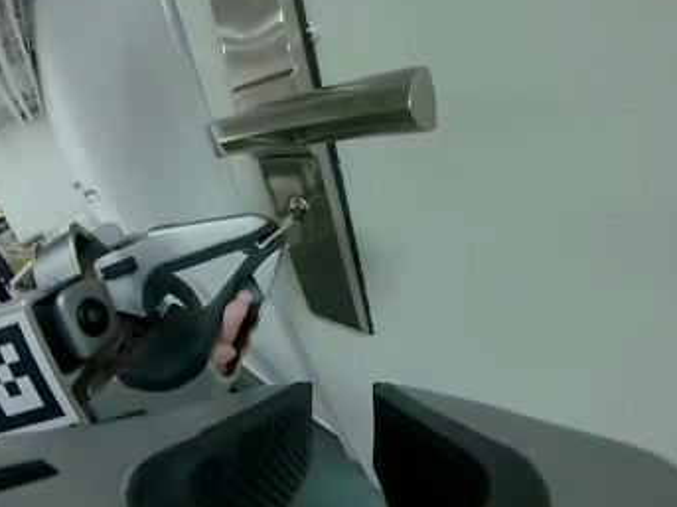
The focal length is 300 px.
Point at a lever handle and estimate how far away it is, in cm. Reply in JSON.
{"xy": [330, 107], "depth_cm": 9.8}
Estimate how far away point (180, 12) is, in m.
0.197
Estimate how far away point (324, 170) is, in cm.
19.4
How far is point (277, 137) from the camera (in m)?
0.117
